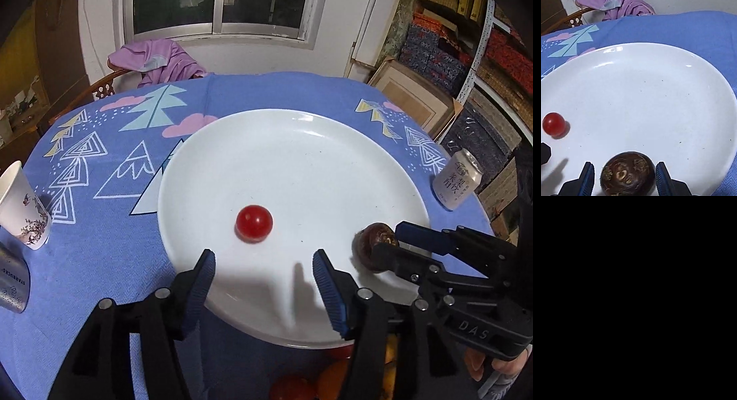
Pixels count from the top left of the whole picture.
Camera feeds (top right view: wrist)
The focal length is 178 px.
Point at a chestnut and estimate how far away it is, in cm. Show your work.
Position in the image: (628, 179)
Edges: (602, 190), (653, 165)
Size in the image = √((653 − 602)² + (190 − 165)²) = 57 px
Real size ≈ 4.3 cm
Distance from the camera = focal length × real size / size in the image = 178 × 4.3 / 57 = 13.4 cm
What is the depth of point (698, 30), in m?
0.30
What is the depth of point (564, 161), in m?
0.18
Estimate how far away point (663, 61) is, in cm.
23.3
